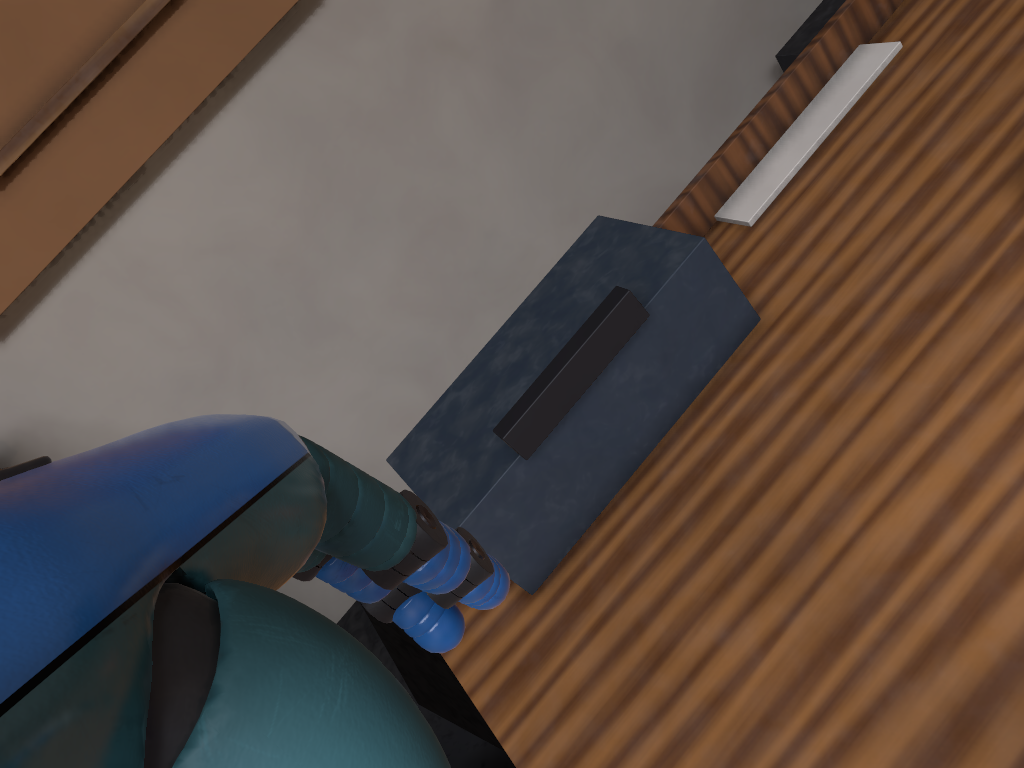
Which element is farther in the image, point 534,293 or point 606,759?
point 534,293

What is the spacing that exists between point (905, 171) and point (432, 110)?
1299 mm

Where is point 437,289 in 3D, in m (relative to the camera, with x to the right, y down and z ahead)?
(-0.211, -0.268, 2.232)

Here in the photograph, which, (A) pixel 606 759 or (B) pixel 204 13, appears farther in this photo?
(B) pixel 204 13

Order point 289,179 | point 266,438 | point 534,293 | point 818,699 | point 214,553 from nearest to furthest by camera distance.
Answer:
point 214,553, point 266,438, point 818,699, point 534,293, point 289,179

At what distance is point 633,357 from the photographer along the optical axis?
40.28 inches

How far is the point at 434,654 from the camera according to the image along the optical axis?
2.17m

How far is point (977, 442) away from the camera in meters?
0.81

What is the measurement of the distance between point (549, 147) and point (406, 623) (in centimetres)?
219.4

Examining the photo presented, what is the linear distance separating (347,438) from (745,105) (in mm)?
1641

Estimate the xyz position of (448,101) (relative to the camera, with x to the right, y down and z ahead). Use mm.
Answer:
(-168, -748, 2086)

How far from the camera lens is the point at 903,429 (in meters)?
0.87

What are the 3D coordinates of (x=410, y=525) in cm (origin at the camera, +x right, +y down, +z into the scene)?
(-2.1, 2.9, 16.4)

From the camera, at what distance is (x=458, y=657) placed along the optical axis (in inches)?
42.60

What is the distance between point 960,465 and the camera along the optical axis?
804 mm

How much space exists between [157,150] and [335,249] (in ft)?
1.55

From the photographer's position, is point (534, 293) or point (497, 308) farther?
point (497, 308)

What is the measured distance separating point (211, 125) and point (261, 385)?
2.146ft

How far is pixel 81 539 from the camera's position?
0.240 ft

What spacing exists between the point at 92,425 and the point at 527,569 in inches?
53.65

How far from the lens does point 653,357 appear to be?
103.9cm

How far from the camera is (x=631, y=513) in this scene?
1.04 meters

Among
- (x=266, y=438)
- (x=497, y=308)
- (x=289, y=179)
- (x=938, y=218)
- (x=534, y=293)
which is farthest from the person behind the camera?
(x=497, y=308)
